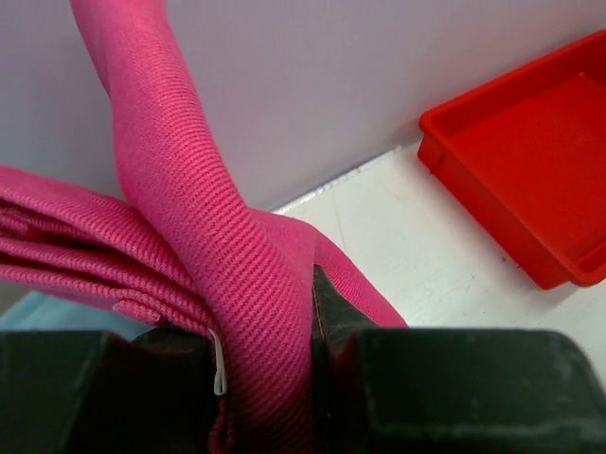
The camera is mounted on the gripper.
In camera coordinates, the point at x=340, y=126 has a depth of 44.9 cm.
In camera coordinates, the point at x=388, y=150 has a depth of 57.7 cm.
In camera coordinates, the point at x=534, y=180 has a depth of 55.3 cm.
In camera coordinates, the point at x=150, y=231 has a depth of 8.7 cm.
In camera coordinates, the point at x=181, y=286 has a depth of 8.6 cm.
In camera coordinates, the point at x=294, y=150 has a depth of 43.5 cm.
